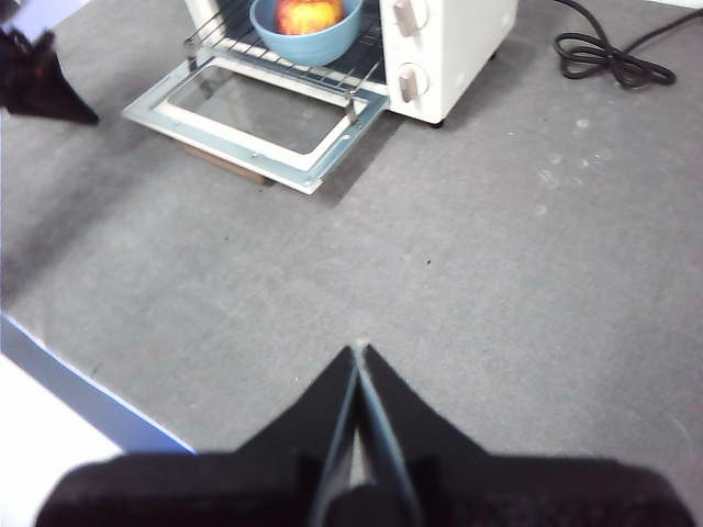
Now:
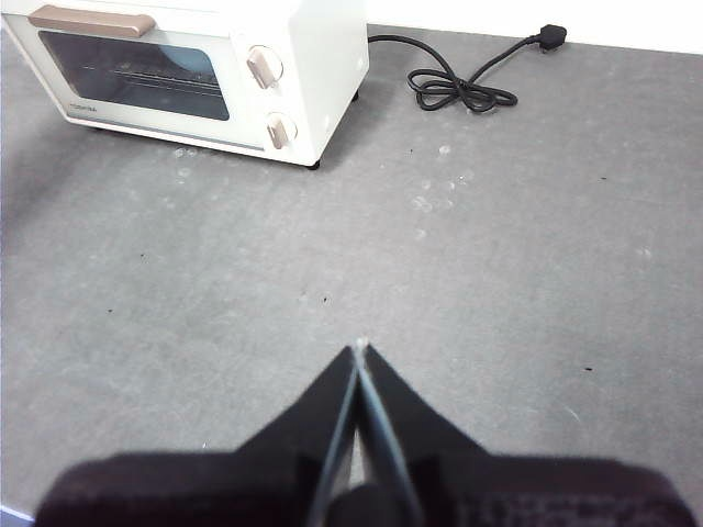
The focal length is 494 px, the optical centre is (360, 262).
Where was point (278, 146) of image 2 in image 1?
[406, 99]
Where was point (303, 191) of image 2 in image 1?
[422, 149]
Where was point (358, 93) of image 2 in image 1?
[497, 52]
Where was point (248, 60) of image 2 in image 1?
[395, 5]
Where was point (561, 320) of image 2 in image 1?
[686, 328]
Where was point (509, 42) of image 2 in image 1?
[677, 12]
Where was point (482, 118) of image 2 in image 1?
[632, 94]
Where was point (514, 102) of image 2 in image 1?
[672, 81]
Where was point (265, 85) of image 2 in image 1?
[407, 33]
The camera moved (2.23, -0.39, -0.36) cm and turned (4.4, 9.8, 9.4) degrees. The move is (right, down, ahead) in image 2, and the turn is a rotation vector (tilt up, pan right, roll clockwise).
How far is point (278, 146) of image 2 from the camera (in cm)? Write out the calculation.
Match in image 1: (406, 99)
Lens distortion: small
Corrected for the turn = (406, 99) rotated by (-4.4, -9.8, -9.4) degrees = (298, 141)
Parallax in x = 298 - 278 = 20 px
Pixels from centre = 298 - 360 = -62 px
Depth = (focal length · move right - pixels from centre · move ahead) / parallax = (494 · 2.23 - (-62) · (-0.36)) / 20 = (1101.62 - 22.32) / 20 = 1079.3 / 20 = 54.0 cm
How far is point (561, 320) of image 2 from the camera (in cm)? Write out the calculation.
Match in image 1: (686, 328)
Lens distortion: small
Corrected for the turn = (686, 328) rotated by (-4.4, -9.8, -9.4) degrees = (587, 316)
Parallax in x = 587 - 561 = 26 px
Pixels from centre = 587 - 360 = 227 px
Depth = (focal length · move right - pixels from centre · move ahead) / parallax = (494 · 2.23 - 227 · (-0.36)) / 26 = (1101.62 - (-81.72)) / 26 = 1183.34 / 26 = 45.5 cm
